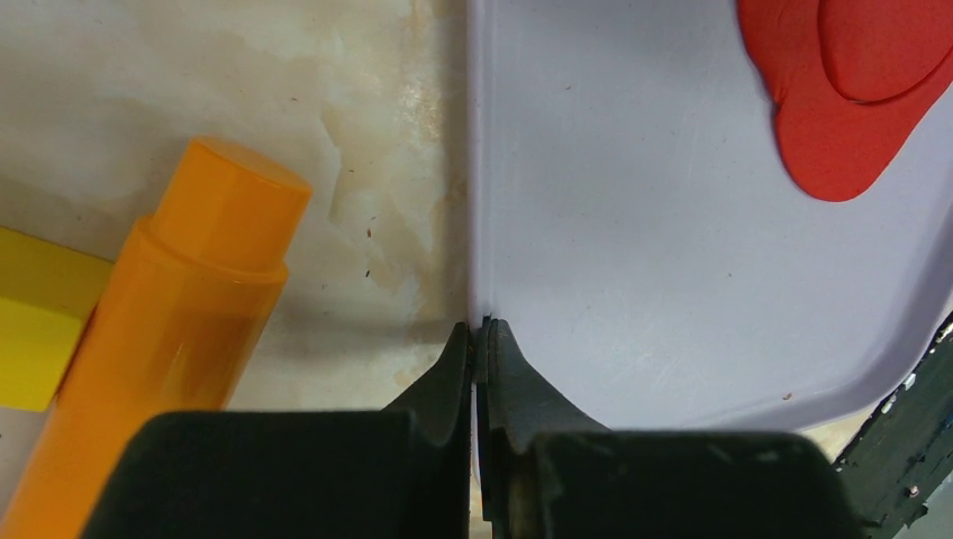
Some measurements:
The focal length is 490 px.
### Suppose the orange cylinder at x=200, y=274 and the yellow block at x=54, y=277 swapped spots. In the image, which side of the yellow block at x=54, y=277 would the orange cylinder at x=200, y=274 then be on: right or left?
left

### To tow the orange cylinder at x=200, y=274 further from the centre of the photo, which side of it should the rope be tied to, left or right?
left

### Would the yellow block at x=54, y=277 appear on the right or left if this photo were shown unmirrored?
left

